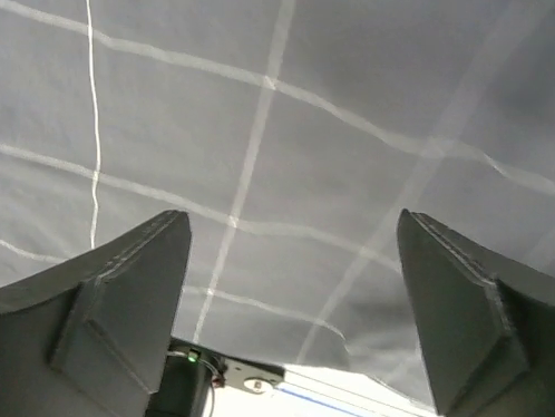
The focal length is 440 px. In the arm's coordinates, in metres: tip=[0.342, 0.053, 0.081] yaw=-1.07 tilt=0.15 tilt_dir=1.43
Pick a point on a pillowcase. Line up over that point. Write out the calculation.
Pillowcase: at (308, 60)
Spot straight below the gripper: (308, 84)
Gap right in the picture ≈ 0.000 m
Gap up in the picture ≈ 0.012 m
Picture right, in the arm's axes = (cos(yaw), sin(yaw)) = (cos(-1.07), sin(-1.07)) = (0.480, -0.877)
Picture up, in the arm's axes = (-sin(yaw), cos(yaw)) = (0.877, 0.480)
Move = gap right × picture right + gap up × picture up = 0.000 × (0.480, -0.877) + 0.012 × (0.877, 0.480) = (0.011, 0.006) m
New position = tip + move = (0.342, 0.053) + (0.011, 0.006) = (0.353, 0.059) m
Distance to move = √(0.011² + 0.006²) = 0.013 m
Already lined up (within 0.02 m)? 0.013 < 0.02, so yes
